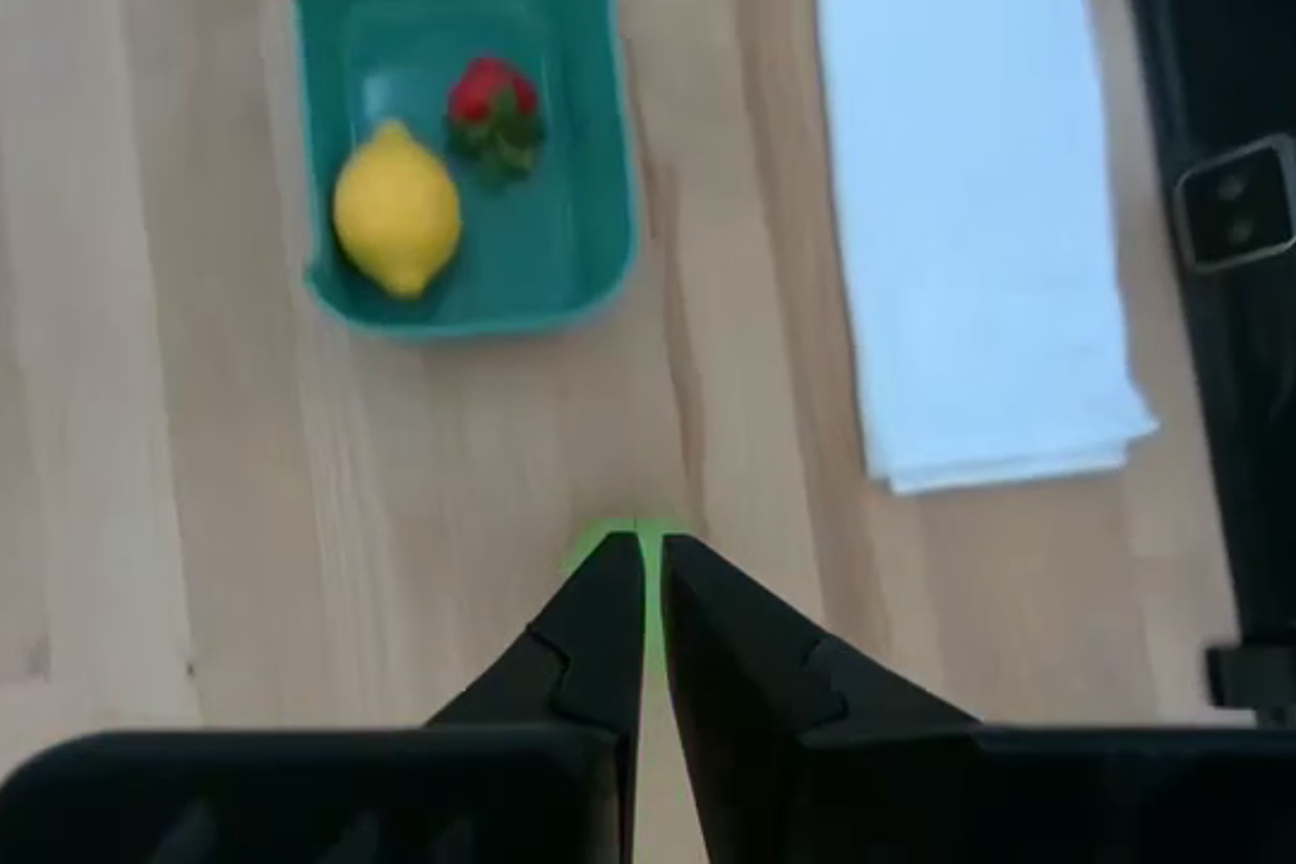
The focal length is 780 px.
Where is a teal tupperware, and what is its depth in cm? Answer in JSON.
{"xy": [541, 265], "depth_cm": 29.7}
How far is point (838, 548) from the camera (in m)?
0.31
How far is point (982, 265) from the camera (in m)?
0.32
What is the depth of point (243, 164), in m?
0.29
